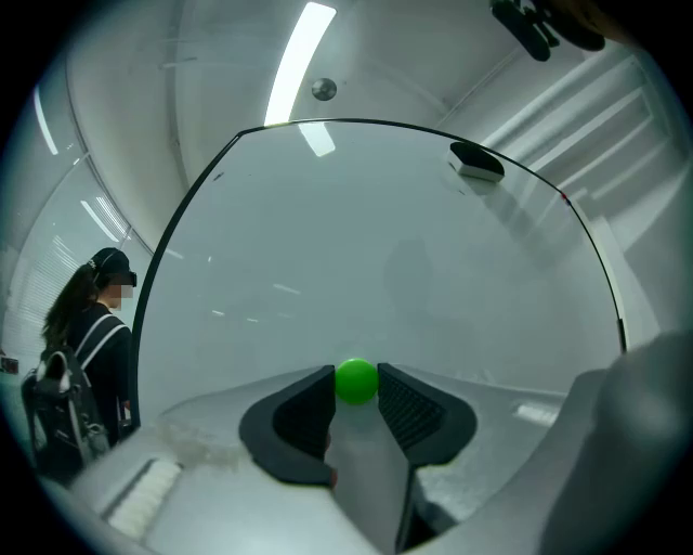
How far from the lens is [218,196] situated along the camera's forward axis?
16.1cm

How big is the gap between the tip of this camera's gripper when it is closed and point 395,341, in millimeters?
27

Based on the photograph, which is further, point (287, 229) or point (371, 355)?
point (287, 229)

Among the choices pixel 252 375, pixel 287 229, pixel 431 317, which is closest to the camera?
pixel 252 375

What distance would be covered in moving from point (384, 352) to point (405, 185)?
18.6 cm

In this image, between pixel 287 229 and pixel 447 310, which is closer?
pixel 447 310

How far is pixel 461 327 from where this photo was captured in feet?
0.38

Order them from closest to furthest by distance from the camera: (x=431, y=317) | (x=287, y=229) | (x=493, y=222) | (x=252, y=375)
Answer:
(x=252, y=375), (x=431, y=317), (x=287, y=229), (x=493, y=222)

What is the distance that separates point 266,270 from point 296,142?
0.779 ft

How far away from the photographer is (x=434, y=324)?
0.12 metres

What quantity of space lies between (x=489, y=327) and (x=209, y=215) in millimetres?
315

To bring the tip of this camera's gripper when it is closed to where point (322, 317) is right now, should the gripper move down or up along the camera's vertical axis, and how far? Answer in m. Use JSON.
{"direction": "up", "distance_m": 0.028}

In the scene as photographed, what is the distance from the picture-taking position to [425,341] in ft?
0.37

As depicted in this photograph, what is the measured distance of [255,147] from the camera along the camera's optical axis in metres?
0.21

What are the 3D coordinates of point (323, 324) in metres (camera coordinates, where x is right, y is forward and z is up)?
(-0.019, 0.114, -0.031)

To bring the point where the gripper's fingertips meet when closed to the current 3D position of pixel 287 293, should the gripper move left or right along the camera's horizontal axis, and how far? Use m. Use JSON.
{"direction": "left", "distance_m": 0.056}

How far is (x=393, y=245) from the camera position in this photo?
0.467ft

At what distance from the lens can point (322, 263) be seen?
132mm

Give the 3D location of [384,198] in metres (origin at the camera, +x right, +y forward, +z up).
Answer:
(0.038, 0.166, 0.090)

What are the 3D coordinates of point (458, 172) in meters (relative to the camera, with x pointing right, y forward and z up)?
(0.175, 0.207, 0.176)

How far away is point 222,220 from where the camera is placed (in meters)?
0.15

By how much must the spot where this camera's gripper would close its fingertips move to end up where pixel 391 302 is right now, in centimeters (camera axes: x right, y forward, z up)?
(2.4, 1.2, 3.7)

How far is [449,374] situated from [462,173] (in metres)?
0.29

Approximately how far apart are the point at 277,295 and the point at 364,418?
0.358ft

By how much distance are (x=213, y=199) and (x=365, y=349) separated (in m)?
0.24

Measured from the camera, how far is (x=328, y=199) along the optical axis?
0.526 feet

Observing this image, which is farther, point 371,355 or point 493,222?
point 493,222
